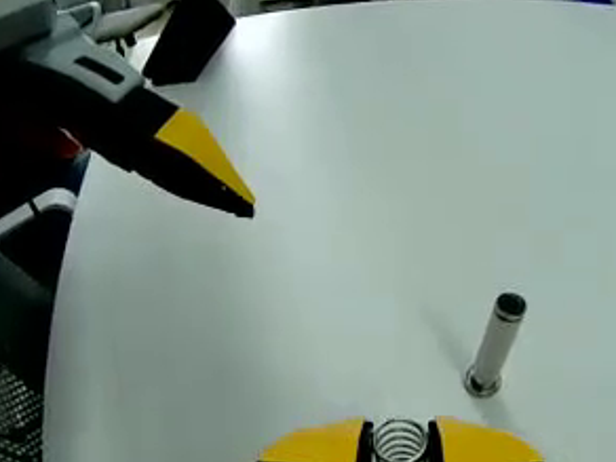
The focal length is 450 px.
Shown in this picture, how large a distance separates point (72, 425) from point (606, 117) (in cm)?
47.5

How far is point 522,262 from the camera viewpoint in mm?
228

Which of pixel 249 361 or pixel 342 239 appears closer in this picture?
pixel 249 361

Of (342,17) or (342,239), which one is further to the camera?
(342,17)

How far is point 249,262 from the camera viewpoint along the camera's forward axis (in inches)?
9.82

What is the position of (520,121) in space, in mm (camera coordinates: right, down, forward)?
(179, -95, 342)

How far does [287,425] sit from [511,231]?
0.559 feet

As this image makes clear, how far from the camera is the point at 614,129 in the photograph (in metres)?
0.326

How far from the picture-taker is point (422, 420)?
0.171 metres

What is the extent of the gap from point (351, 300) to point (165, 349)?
9.8 cm

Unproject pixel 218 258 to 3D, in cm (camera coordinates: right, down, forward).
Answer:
(-5.2, 1.6, 25.4)

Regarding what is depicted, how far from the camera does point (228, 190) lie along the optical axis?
0.165m

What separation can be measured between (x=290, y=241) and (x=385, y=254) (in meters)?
0.055

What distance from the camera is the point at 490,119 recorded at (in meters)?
0.347

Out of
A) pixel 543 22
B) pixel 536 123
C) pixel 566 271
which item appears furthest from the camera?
pixel 543 22

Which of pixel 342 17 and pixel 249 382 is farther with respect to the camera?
pixel 342 17

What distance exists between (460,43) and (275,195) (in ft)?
1.169

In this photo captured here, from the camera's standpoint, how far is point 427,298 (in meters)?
0.219

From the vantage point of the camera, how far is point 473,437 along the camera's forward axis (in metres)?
0.089

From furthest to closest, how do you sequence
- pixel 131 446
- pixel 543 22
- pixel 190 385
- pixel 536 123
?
1. pixel 543 22
2. pixel 536 123
3. pixel 190 385
4. pixel 131 446

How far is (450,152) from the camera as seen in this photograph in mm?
313

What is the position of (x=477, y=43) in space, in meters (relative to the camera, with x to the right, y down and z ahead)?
(0.205, -0.237, 0.492)
